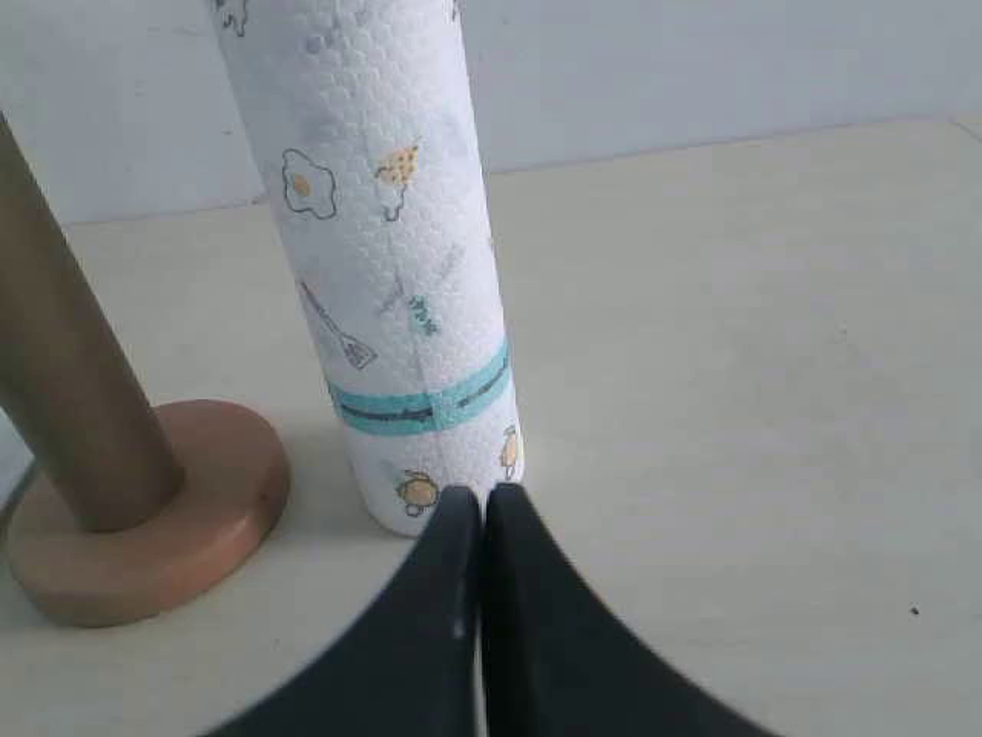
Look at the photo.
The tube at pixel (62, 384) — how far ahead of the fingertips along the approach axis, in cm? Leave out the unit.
18.6
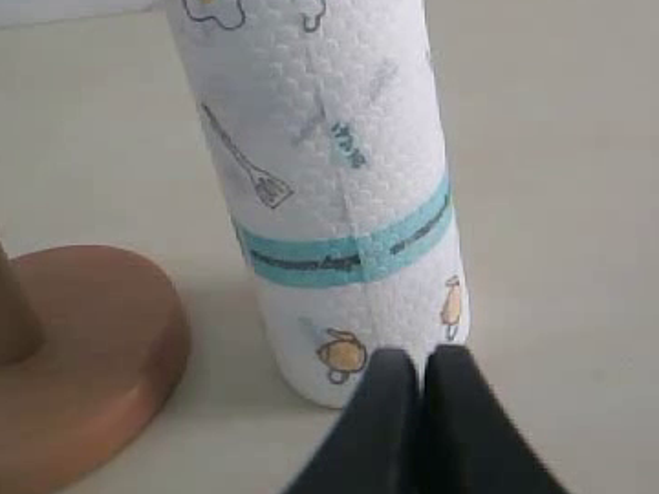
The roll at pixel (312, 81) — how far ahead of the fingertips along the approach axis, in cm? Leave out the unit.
16.0
